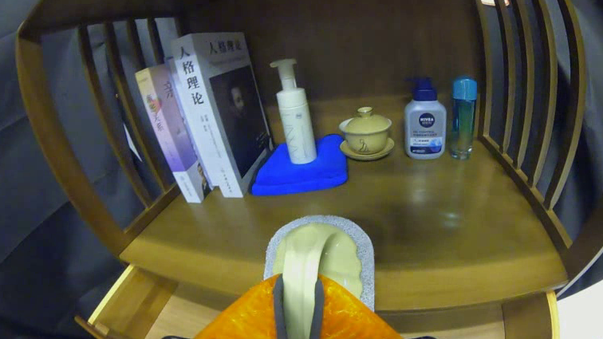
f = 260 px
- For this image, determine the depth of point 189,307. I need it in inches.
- 12.9 in
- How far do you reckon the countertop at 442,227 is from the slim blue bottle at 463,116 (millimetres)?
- 196 mm
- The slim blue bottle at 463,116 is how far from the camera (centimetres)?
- 31.9 cm
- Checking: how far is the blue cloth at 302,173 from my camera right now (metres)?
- 0.361 m
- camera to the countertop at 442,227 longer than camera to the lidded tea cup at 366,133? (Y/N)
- N
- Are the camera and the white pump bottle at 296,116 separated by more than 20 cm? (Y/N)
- Y
